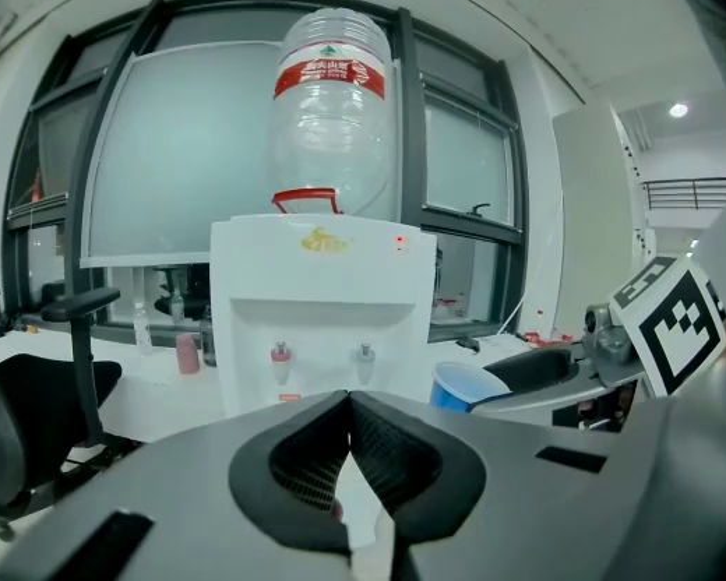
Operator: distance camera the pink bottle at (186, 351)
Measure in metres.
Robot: 0.549 m.
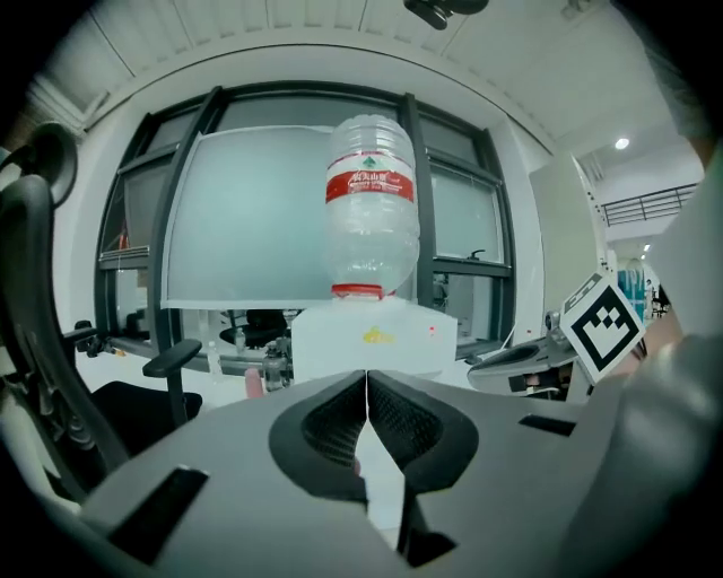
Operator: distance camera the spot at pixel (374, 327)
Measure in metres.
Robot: 0.262 m.
